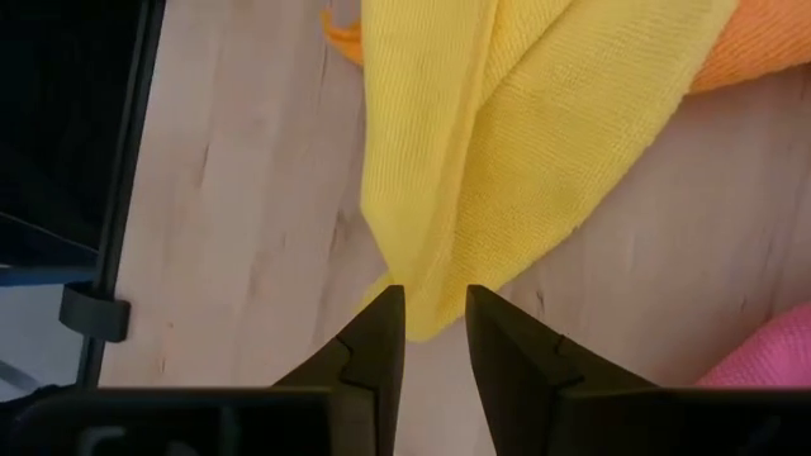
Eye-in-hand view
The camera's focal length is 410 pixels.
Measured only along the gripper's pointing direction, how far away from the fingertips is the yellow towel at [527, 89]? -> Approximately 7.8 cm.
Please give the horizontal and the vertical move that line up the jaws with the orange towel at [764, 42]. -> 10.1 cm right; 6.6 cm up.
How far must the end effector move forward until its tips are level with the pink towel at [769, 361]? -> Approximately 1.3 cm.
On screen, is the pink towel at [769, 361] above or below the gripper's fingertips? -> Below.
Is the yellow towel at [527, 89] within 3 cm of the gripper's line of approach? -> No.
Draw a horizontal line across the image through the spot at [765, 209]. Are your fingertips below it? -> Yes.
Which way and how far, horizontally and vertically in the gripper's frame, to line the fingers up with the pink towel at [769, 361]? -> 10.8 cm right; 3.1 cm down.
